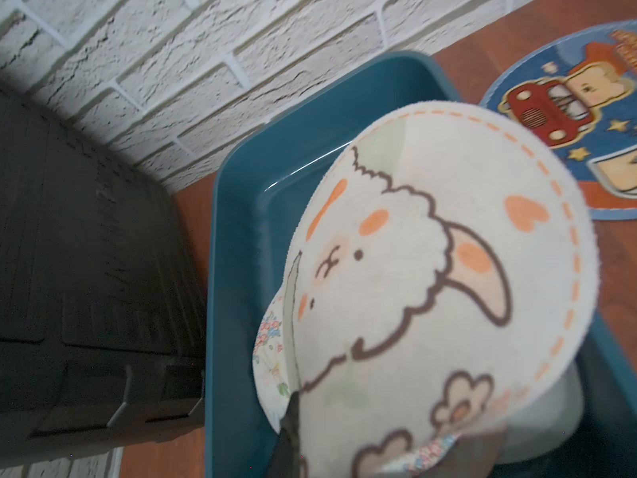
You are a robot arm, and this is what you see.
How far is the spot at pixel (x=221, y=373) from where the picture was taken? around 0.222 metres
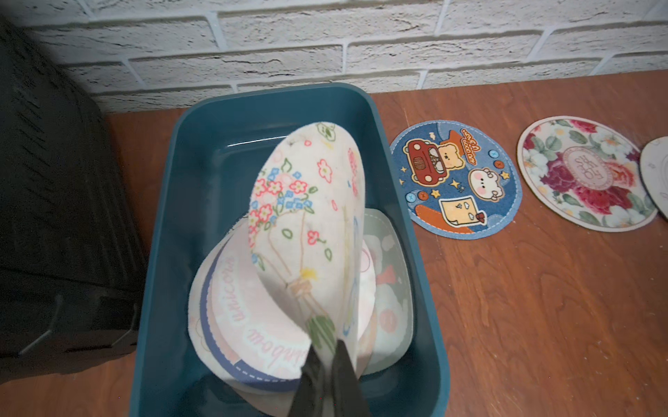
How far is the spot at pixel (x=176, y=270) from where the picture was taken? around 0.242 metres
